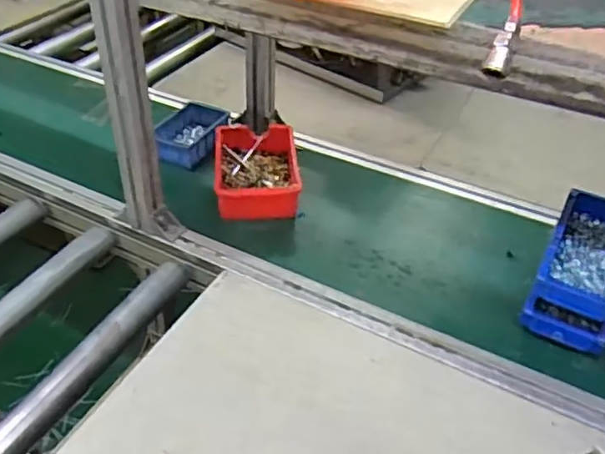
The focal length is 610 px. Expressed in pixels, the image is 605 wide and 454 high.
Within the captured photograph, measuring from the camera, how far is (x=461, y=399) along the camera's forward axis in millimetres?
721

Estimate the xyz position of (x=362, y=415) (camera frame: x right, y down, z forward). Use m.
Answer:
(0.070, 0.220, 0.723)

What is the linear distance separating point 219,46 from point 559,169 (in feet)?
2.79

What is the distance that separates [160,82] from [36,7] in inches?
27.95

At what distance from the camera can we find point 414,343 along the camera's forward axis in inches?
30.90

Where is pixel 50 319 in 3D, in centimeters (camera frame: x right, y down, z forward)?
(-69.6, 25.5, 165.7)

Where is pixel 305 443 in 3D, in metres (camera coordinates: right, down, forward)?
(0.003, 0.248, 0.703)

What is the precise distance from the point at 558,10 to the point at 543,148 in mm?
519

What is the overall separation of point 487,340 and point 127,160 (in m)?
0.54

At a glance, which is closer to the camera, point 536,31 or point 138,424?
point 536,31

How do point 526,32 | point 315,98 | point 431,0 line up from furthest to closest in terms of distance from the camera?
point 315,98, point 431,0, point 526,32

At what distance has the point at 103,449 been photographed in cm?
64.1

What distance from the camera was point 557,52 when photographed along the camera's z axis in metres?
0.54

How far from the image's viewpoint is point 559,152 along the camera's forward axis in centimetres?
107.3

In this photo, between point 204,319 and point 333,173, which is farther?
point 333,173

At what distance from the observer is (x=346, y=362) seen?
0.76 meters

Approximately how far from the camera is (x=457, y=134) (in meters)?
1.17

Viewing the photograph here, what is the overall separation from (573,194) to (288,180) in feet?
1.42

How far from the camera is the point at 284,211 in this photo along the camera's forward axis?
96.7cm

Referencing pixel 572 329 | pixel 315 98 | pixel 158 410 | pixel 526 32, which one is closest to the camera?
pixel 526 32

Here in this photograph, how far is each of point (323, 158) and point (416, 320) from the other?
0.39 metres

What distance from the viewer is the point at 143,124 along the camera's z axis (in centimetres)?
81.8

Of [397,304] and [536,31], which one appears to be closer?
[536,31]
